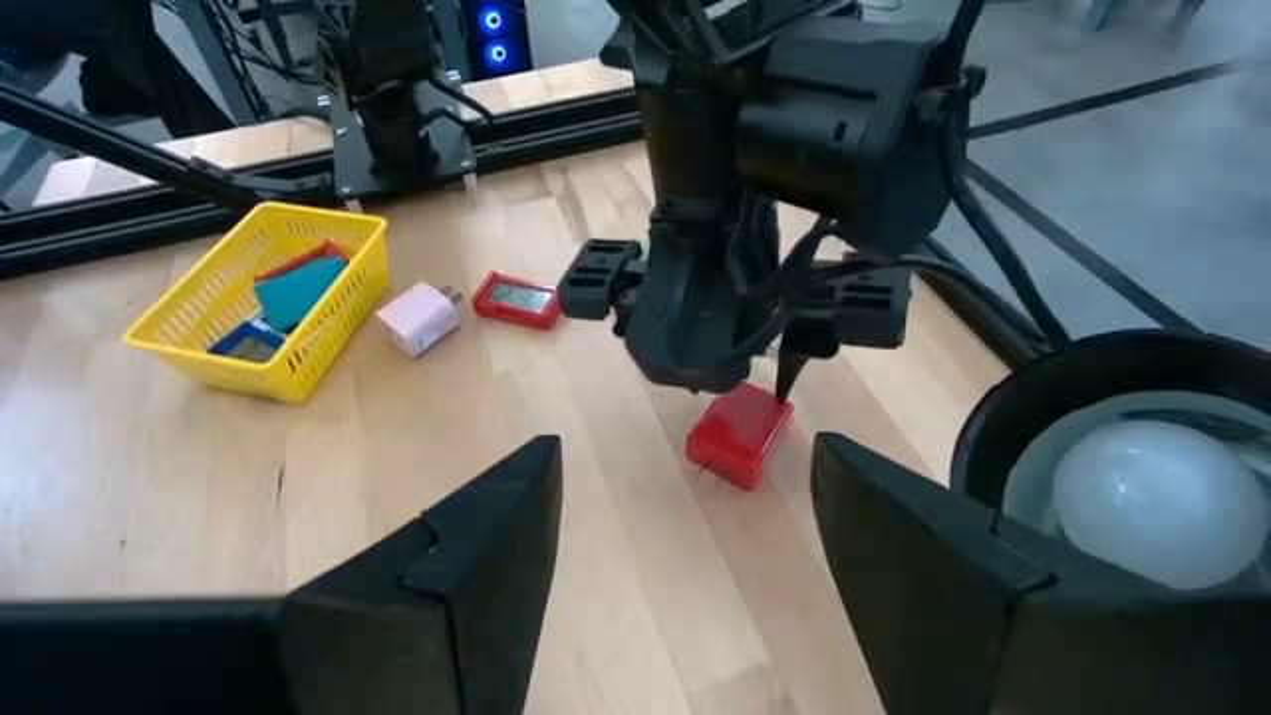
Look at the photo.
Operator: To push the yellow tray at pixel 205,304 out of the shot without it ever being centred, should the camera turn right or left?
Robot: right
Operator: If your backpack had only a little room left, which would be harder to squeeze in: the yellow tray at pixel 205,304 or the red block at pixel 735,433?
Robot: the yellow tray
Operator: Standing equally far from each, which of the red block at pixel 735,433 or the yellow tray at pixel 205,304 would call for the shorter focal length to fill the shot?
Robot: the yellow tray
